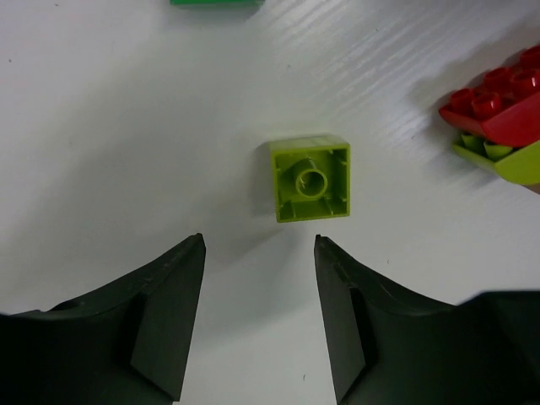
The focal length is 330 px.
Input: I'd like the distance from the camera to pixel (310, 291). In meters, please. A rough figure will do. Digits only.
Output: 0.19
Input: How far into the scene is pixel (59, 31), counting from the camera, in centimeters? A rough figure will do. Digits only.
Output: 13
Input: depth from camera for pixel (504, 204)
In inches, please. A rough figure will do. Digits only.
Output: 7
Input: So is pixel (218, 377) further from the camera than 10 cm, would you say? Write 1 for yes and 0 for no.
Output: 1
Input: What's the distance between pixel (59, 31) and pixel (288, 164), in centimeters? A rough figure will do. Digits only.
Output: 10
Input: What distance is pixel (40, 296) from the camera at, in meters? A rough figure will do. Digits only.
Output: 0.18
